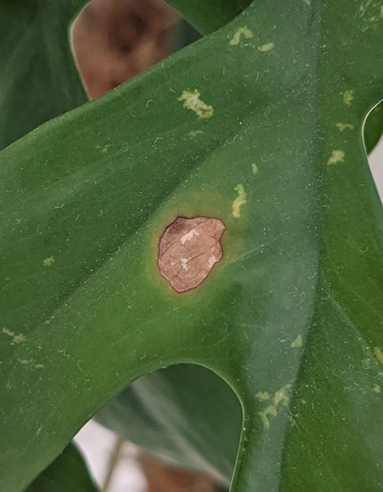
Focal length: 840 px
As far as I can tell, the crispy brown tissue is 16.8 cm from the camera.
From the viewpoint of this photo, the pale yellow blotch at (275, 406) is 16.3 cm away.
The camera depth at the point at (182, 395) is 24.2 cm.
In camera coordinates, the point at (345, 226) has a depth of 16.5 cm.
